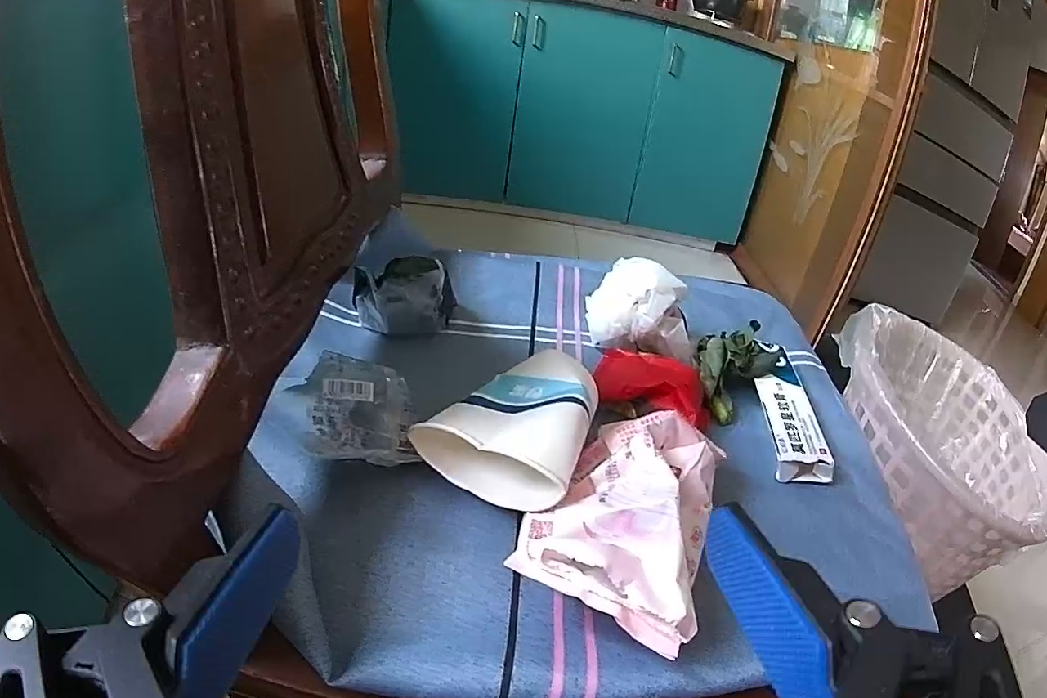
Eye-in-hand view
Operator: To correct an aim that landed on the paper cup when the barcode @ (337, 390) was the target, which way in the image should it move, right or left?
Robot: Left.
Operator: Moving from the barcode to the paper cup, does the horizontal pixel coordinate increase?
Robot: Yes.
